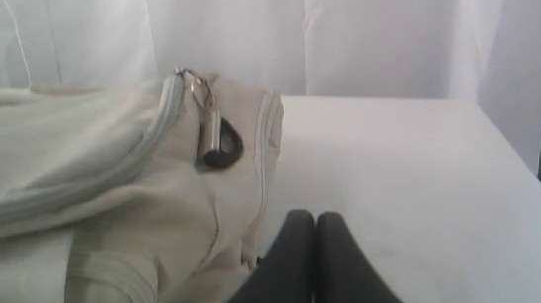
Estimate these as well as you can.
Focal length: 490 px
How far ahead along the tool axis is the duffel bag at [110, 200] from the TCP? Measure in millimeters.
127 millimeters
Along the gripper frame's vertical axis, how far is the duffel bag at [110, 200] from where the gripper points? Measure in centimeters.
down by 5.9 centimeters
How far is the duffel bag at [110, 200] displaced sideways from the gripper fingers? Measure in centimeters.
left by 10.6 centimeters
